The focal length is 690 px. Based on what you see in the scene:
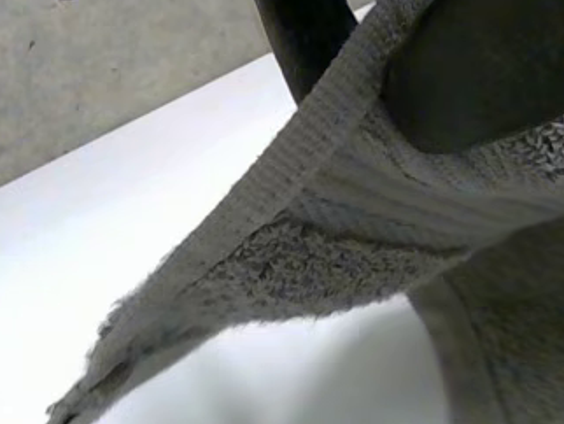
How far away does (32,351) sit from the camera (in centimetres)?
37.2

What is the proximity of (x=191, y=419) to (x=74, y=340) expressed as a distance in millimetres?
109

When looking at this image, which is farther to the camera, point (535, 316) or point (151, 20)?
point (151, 20)

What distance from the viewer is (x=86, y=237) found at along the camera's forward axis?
47.0cm

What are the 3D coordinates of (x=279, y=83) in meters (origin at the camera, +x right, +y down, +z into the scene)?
(-0.002, -0.114, 0.608)

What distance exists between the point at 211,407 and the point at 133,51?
446mm

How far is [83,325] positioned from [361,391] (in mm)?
177

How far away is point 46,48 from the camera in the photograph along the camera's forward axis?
2.043 feet

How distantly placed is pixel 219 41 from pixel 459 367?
1.652 ft

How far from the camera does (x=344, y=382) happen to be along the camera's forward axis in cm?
26.8

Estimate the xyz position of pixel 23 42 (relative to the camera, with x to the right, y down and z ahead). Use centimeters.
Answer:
(-22.2, -14.7, 61.5)

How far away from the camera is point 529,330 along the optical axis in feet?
0.815

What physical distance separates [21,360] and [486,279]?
9.35 inches

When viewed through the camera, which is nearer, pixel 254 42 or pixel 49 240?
pixel 49 240

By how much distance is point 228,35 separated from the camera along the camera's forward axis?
2.240ft

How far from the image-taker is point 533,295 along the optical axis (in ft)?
0.859

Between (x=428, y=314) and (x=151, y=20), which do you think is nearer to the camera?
(x=428, y=314)

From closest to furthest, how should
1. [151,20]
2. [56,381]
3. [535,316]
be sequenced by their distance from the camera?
[535,316] < [56,381] < [151,20]

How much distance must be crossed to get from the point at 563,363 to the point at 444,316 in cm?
5.5

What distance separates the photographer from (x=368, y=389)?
0.855 ft

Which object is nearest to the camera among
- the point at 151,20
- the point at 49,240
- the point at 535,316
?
the point at 535,316

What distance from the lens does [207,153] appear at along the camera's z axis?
20.79 inches

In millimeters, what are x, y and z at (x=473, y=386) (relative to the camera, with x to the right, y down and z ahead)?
(68, 61, 239)
